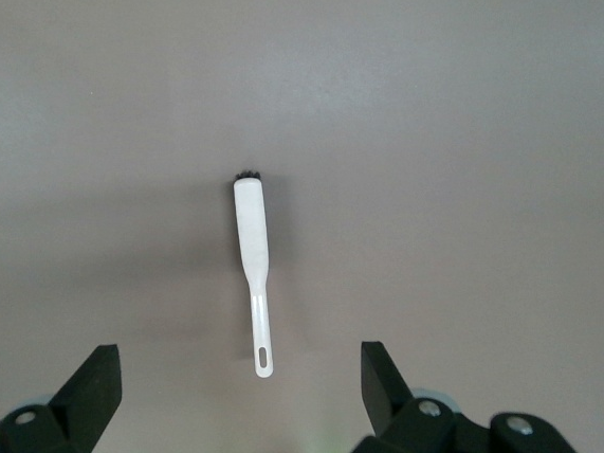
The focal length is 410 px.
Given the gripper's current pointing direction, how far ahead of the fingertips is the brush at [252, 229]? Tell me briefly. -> The along-axis distance from the fingertips to the brush at [252, 229] works out to 0.412 m.
